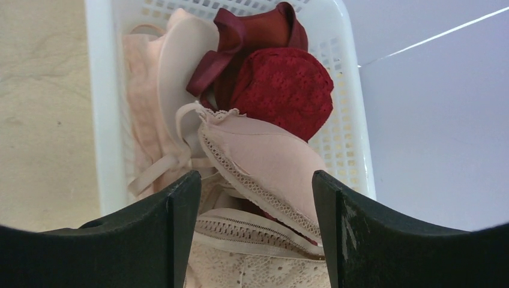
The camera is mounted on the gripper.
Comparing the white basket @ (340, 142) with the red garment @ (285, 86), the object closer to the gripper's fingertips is the red garment.
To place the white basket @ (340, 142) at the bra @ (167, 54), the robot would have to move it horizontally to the left in the image.
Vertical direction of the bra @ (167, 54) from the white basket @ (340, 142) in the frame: up
